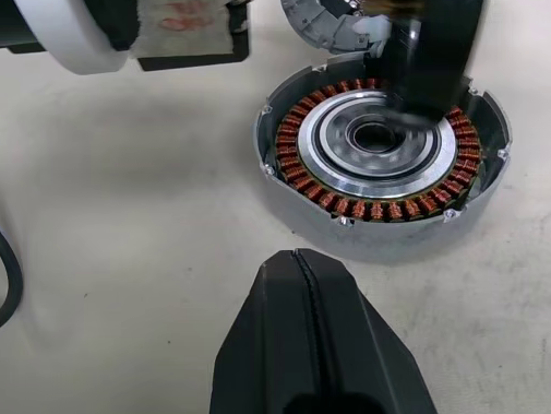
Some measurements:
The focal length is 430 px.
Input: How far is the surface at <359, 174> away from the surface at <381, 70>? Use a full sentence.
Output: The vector from the surface at <359, 174> to the surface at <381, 70> has a length of 61mm.
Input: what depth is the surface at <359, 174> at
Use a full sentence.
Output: The surface at <359, 174> is at a depth of 161mm.
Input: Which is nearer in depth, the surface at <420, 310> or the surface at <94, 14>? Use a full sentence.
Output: Between the surface at <420, 310> and the surface at <94, 14>, the one closer to the camera is the surface at <94, 14>.
